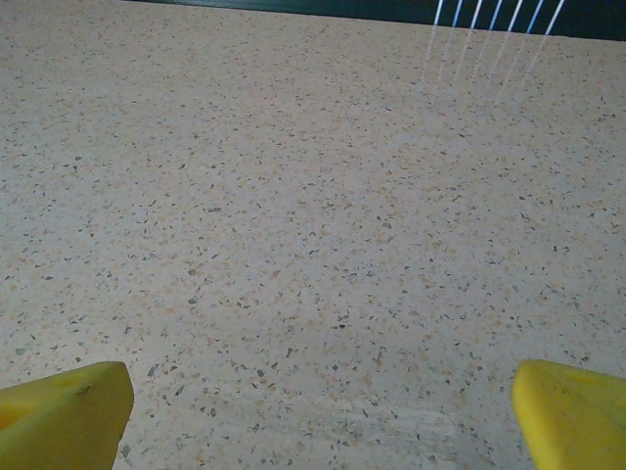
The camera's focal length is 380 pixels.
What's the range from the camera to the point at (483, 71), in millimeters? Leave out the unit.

327

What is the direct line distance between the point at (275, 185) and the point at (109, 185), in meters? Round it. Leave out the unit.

0.10

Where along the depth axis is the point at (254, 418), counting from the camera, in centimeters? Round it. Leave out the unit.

16

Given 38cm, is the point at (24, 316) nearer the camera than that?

yes

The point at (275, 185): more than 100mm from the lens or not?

yes

